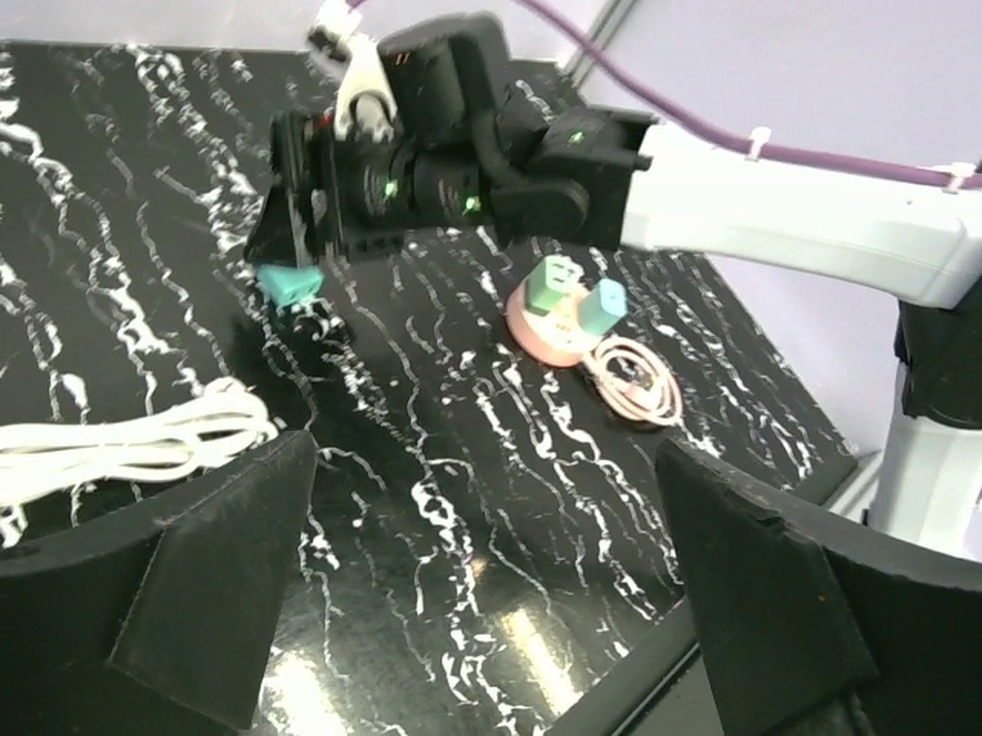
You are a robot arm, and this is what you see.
After a vertical cut through the gripper's center, which piece, left or right, should I keep to hold on to the teal plug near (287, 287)? left
If a hand at the photo's centre retreats from the teal plug, does it go left or right? right
